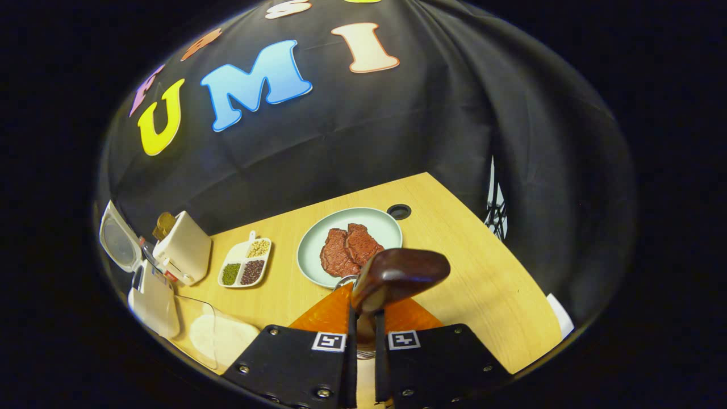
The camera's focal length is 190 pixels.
which nearer the spot at 342,168 vs the spot at 237,285 - the spot at 237,285
the spot at 391,289 depth from viewpoint - 0.06 metres
Euclidean the spot at 391,289–the spot at 472,288 - 0.22 metres
deeper of the spot at 296,274 and the spot at 247,100 - the spot at 247,100
more distant of the spot at 472,288 / the spot at 356,305 - the spot at 472,288
